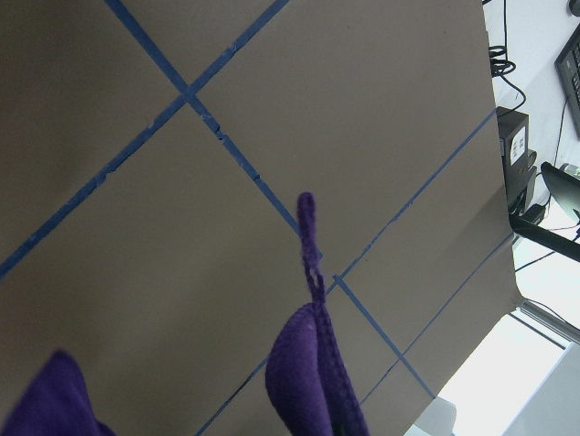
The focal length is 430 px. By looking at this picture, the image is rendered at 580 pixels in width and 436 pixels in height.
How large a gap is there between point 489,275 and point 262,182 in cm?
82.7

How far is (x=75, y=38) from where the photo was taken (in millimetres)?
322

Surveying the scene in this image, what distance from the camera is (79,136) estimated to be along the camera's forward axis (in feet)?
1.163

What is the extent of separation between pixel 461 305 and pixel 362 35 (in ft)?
2.607

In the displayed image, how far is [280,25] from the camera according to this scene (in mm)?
419

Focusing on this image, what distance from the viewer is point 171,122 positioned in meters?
0.397

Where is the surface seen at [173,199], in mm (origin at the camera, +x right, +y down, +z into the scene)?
(-119, -19, 434)

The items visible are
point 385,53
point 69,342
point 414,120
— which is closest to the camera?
point 69,342

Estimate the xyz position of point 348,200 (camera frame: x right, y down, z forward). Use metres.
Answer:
(0.083, -0.025, 0.605)

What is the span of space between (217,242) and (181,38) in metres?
0.223

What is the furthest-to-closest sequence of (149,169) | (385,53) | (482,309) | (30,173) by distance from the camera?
(482,309) > (385,53) > (149,169) > (30,173)

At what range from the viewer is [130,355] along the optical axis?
0.492m

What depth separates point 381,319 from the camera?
83.3 centimetres

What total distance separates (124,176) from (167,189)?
1.80 inches

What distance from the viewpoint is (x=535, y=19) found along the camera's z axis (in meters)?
0.862

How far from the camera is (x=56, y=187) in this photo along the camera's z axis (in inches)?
14.23

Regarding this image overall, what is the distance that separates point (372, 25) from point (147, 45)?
0.264 metres

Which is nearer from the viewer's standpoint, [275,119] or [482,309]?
[275,119]

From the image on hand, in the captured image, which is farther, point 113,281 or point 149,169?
point 113,281

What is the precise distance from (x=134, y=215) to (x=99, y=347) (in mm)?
159

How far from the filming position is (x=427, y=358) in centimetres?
109.0

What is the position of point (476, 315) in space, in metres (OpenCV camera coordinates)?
(0.510, 0.267, 1.165)

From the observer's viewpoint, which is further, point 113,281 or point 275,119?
point 275,119
